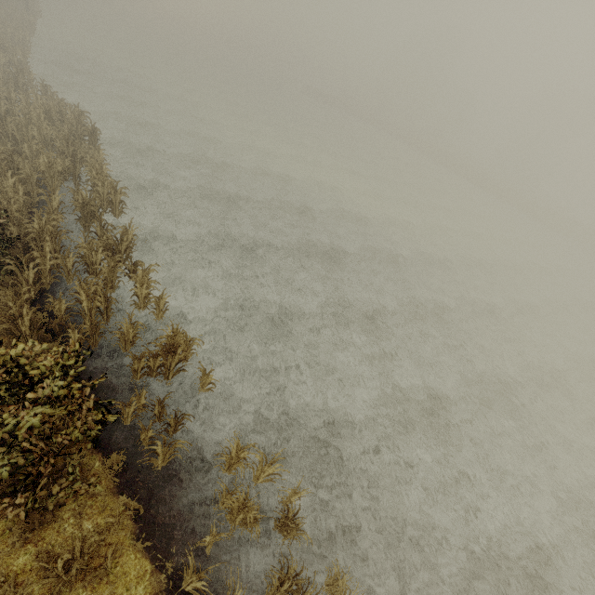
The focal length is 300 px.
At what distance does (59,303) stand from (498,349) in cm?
2021

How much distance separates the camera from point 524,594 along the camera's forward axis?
8289 mm

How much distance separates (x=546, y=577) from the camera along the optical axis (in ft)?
28.9

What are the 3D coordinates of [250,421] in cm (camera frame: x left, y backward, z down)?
(145, -920, 384)

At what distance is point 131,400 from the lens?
730 cm

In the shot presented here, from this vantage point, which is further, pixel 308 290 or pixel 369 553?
pixel 308 290

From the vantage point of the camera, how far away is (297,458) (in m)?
8.86

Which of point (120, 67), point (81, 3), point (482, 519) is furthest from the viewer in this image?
point (81, 3)

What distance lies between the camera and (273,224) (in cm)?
1839

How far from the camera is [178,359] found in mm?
8508

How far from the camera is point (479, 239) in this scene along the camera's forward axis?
30.5m

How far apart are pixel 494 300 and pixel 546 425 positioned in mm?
9706

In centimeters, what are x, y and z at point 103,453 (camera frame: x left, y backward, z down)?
(476, -730, 382)

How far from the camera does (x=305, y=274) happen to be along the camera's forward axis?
1569 cm

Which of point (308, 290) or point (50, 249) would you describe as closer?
point (50, 249)

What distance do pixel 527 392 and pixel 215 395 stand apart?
1517 cm

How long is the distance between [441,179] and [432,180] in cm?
325

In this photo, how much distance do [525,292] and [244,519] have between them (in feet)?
88.0

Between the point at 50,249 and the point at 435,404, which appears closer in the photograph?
the point at 50,249

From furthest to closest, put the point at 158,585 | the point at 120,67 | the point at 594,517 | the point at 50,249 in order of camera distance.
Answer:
the point at 120,67, the point at 594,517, the point at 50,249, the point at 158,585
